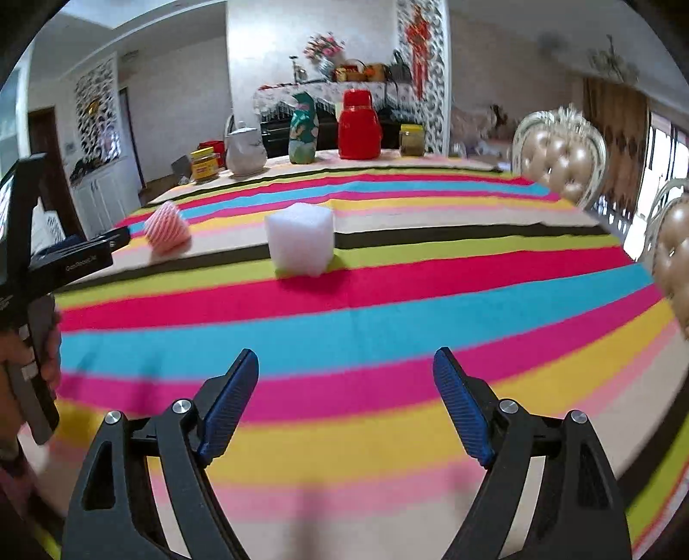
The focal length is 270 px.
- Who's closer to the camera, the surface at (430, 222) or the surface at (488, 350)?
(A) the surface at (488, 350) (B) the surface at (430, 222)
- A
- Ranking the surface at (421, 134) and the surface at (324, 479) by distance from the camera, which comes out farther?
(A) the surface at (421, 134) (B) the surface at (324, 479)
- A
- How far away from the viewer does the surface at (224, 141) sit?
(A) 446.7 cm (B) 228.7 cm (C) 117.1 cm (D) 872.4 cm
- B
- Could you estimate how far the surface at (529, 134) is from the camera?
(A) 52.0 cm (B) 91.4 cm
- B
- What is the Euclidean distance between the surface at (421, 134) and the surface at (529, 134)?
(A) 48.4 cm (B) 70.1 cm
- B
